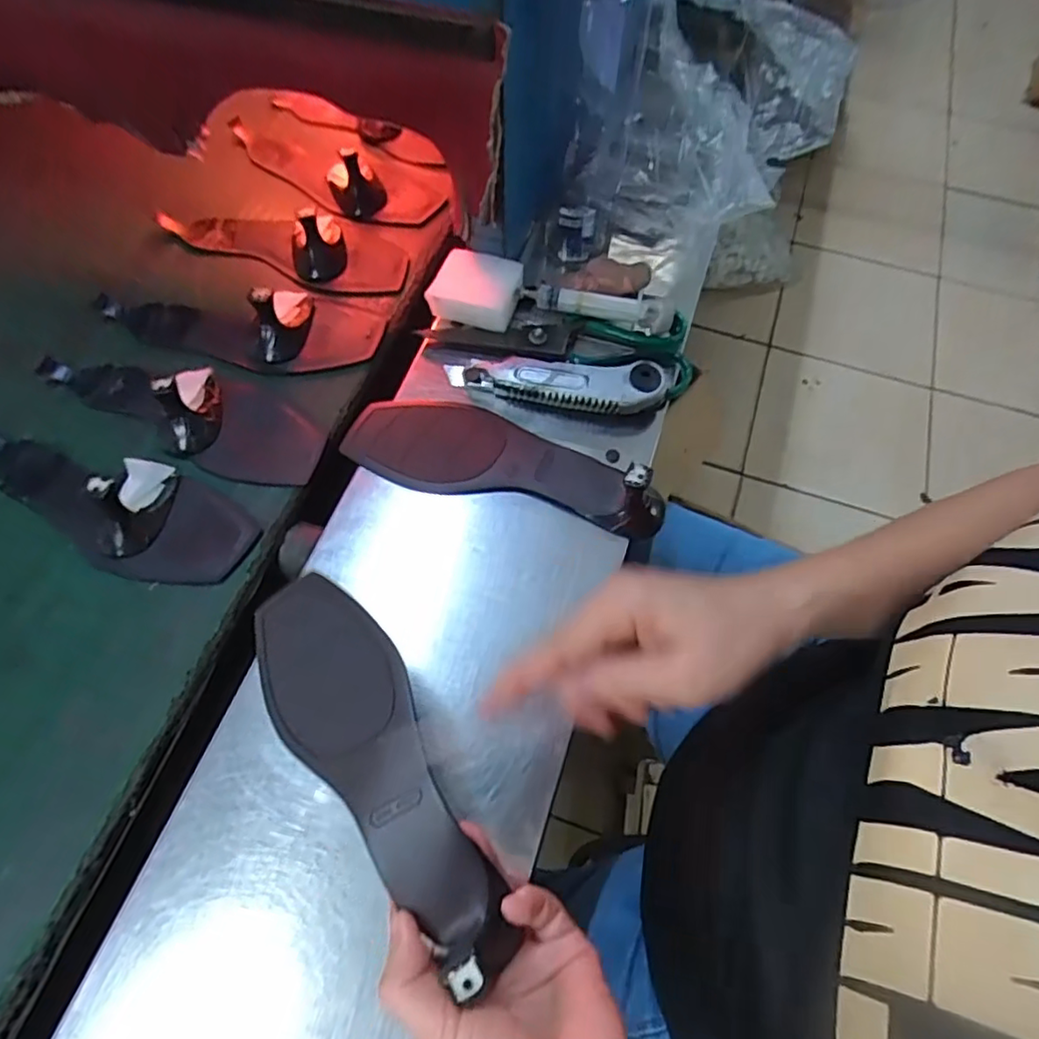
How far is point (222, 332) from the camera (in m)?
0.473
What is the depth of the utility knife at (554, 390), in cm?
45.0
